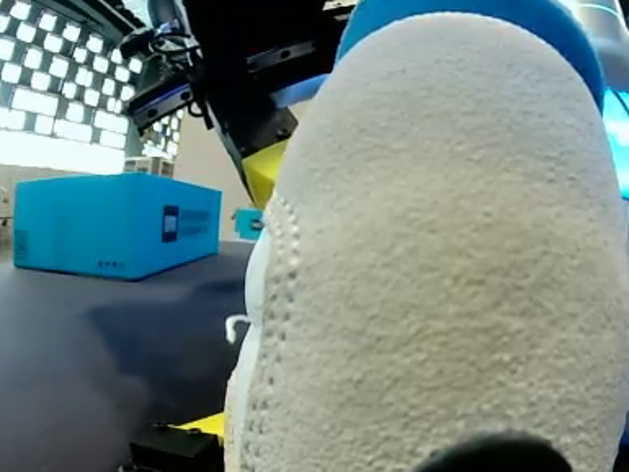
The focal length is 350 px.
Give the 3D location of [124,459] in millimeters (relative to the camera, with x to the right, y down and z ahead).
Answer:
(-83, 83, 103)

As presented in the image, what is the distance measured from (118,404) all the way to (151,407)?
0.77 inches

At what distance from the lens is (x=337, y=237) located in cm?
4.7

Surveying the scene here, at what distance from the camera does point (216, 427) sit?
8.3 cm

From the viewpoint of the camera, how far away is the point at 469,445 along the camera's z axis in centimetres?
3.4

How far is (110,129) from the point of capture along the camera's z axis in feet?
16.785

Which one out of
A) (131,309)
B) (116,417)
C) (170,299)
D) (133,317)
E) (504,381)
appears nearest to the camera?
(504,381)

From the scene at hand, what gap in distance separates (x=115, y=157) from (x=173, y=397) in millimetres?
6336

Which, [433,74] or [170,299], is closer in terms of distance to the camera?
[433,74]

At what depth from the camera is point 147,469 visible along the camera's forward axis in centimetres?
5.8

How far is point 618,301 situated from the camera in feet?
0.116

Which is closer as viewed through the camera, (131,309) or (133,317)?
(133,317)

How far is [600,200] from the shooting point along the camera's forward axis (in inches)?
1.58

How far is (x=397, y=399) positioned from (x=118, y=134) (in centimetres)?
655.1

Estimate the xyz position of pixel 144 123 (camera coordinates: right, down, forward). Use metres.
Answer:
(-0.076, -0.050, 0.132)

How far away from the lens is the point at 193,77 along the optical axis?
0.427 feet

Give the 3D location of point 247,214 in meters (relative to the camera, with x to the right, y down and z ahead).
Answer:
(-0.356, -0.115, 1.808)

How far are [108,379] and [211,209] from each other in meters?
0.566

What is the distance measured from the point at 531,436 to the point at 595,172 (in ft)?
0.139

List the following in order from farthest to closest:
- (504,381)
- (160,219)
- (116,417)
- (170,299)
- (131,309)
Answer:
(160,219)
(170,299)
(131,309)
(116,417)
(504,381)

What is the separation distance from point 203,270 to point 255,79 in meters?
0.447

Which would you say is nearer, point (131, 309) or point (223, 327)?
point (223, 327)

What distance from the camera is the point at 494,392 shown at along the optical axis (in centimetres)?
3.5
